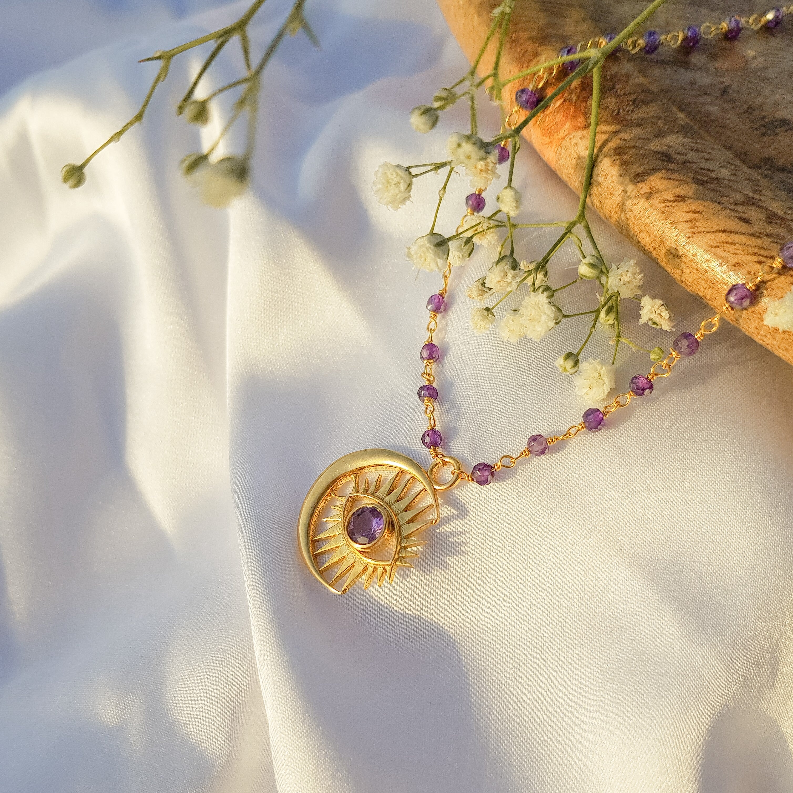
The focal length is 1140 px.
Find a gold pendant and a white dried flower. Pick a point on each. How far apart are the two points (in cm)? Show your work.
Gold pendant: pixel (367, 517), depth ~ 15.6 cm
White dried flower: pixel (538, 315), depth ~ 14.0 cm
Offset across the image ~ 3.4 cm
Depth offset = 15.6 - 14.0 = 1.6 cm
Distance = sqrt(offset across the image**2 + depth offset**2) = sqrt(3.4**2 + 1.6**2) = 3.8 cm
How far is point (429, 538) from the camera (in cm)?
15.5
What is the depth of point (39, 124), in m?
0.189
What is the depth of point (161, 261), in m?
0.176
